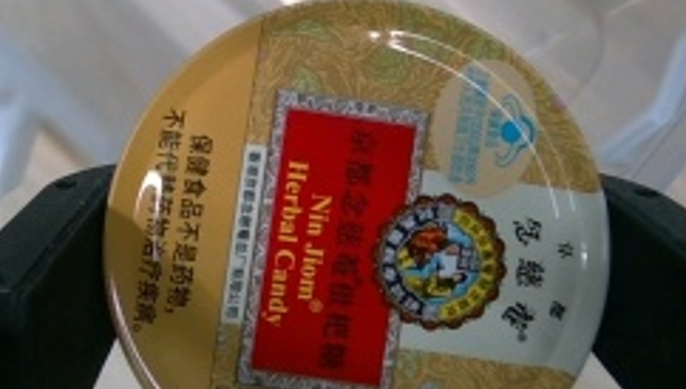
Question: How far does the camera sit from the spot at pixel (676, 197)? [centimetres] A rough figure will do. Use a full sentence.
Answer: The camera sees the spot at pixel (676, 197) at a depth of 27 cm.

Question: How far does the camera sit from the spot at pixel (491, 7)? [centimetres] A rough figure will do. Use a full sentence.
Answer: The camera sees the spot at pixel (491, 7) at a depth of 26 cm.

Question: How far does the camera sit from the round gold candy tin at (358, 242)? [centimetres] A rough figure will do. Use a full sentence.
Answer: The camera sees the round gold candy tin at (358, 242) at a depth of 7 cm.

Question: How far does the camera sit from the spot at pixel (372, 259)? [centimetres] A rough figure will do. Use a full sentence.
Answer: The camera sees the spot at pixel (372, 259) at a depth of 7 cm.

Question: How far does the camera sit from the spot at pixel (316, 350)? [centimetres] A rough figure will do. Use a full sentence.
Answer: The camera sees the spot at pixel (316, 350) at a depth of 7 cm.

Question: How far does the camera sit from the spot at pixel (559, 205)? [centimetres] A rough figure will do. Use a full sentence.
Answer: The camera sees the spot at pixel (559, 205) at a depth of 8 cm.

Question: distance from camera to the spot at pixel (386, 32)? [centimetres] A rough figure will do. Use a full sentence.
Answer: The depth at the spot at pixel (386, 32) is 7 cm.

Question: Tell me how far it is between the spot at pixel (574, 291) and the spot at pixel (386, 32). [centimetres] A rough figure will do. Use a full sentence.
Answer: A straight line from the spot at pixel (574, 291) to the spot at pixel (386, 32) would be 4 cm long.

